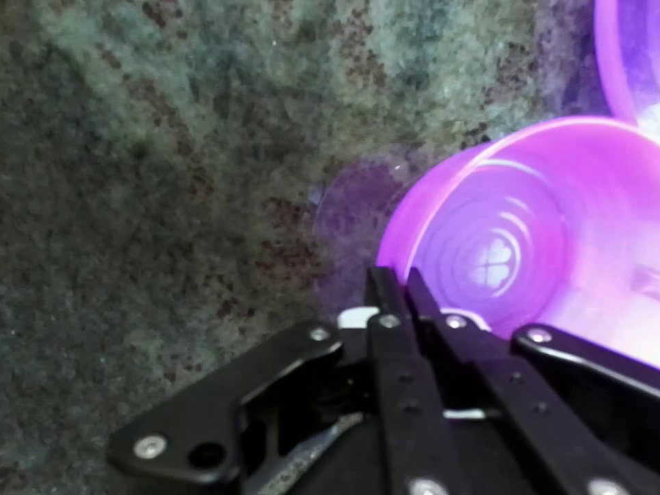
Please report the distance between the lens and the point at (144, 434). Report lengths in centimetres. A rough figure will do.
The point at (144, 434) sits about 9 centimetres away.
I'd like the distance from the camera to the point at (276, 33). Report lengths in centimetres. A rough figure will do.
It's roughly 19 centimetres from the lens.
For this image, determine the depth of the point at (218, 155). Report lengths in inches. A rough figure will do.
It's about 7 inches away.
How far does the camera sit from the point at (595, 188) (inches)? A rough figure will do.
Close to 8 inches.
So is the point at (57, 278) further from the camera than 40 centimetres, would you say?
No
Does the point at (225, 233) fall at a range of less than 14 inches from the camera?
Yes
